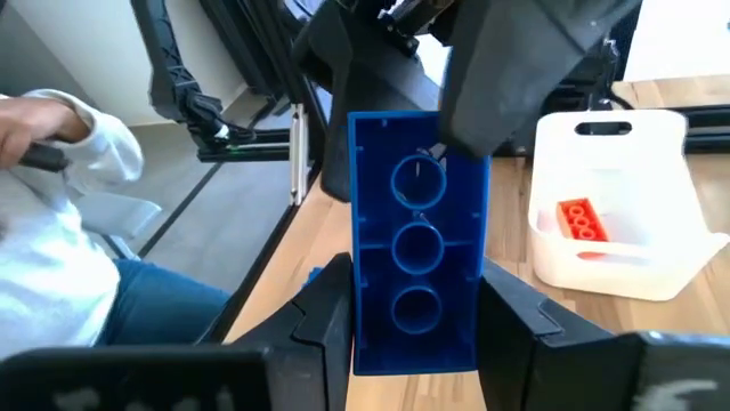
Which side of the orange block seen at [578, 222] would you tap to send it away from the middle of the picture, right or left?
left
Turn the picture a quarter turn clockwise: would the orange block seen at [578, 222] be below or above the blue block seen at [419, 190]?
below
Which would a tape measure from the camera show a smaller reading for, the orange block seen at [578, 222] or the blue block seen at [419, 190]?
the blue block
